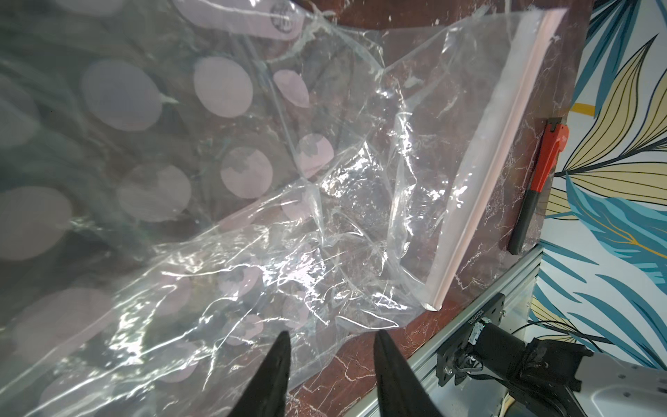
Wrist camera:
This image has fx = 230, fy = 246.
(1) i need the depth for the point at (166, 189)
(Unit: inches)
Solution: It's about 4.7 inches away.
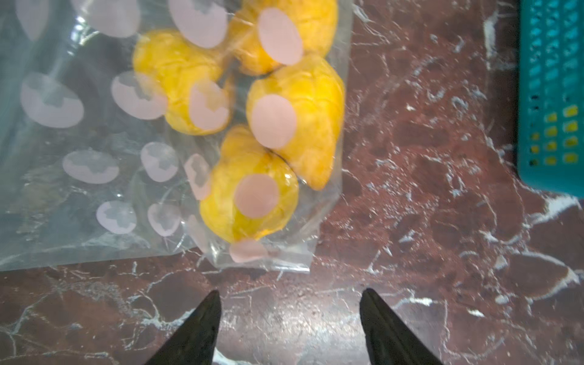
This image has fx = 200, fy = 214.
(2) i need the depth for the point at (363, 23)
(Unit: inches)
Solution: It's about 7.5 inches away.
